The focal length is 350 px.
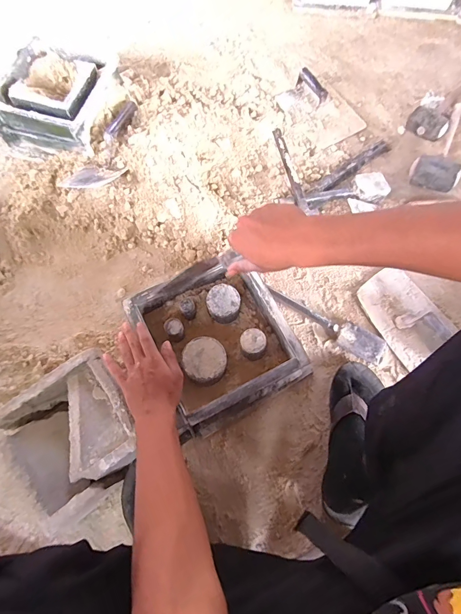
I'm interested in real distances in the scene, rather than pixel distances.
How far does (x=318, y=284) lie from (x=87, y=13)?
1.09 m

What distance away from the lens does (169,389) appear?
519 millimetres

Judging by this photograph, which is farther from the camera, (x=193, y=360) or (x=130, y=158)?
(x=130, y=158)

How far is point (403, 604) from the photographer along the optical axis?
25.8cm

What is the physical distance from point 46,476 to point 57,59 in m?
0.90

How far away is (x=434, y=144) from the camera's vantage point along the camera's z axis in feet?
2.85

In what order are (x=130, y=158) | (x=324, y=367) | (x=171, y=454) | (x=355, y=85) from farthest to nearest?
(x=355, y=85) > (x=130, y=158) > (x=324, y=367) > (x=171, y=454)

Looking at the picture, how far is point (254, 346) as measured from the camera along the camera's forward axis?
0.58 metres

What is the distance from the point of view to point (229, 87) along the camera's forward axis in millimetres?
912

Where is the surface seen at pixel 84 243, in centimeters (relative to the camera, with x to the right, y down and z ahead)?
(-33.1, -14.3, 78.9)

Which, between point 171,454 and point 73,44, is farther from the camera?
point 73,44

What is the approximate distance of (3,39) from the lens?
1.00 meters

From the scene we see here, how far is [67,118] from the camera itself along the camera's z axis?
0.75 meters

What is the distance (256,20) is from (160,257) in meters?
0.78

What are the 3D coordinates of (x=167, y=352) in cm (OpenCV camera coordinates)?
(-10.2, 7.3, 56.5)

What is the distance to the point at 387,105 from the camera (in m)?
0.92

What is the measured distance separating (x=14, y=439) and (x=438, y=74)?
4.278ft

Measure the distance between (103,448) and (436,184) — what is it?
88.4cm

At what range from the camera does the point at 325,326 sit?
707mm

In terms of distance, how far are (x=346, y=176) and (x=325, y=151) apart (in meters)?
0.10

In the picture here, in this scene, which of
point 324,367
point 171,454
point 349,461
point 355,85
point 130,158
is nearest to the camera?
point 171,454

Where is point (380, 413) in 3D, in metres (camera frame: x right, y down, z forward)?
(0.216, 0.153, 0.501)
